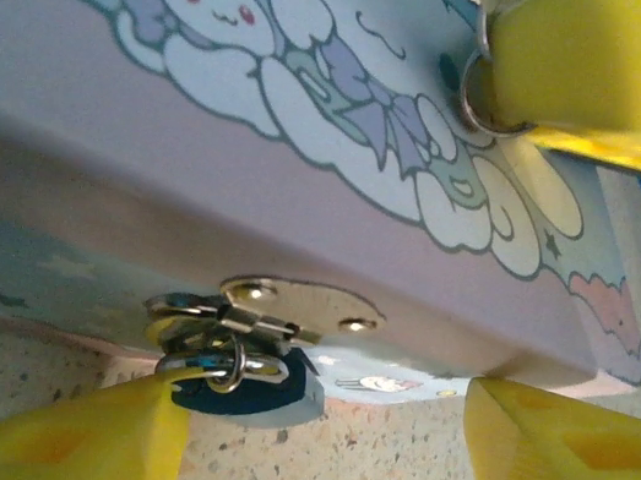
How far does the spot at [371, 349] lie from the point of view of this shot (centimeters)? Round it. 8 centimetres.
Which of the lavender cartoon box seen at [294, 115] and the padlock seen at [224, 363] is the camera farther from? The padlock.
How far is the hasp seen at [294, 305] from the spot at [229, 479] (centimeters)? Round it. 7 centimetres.
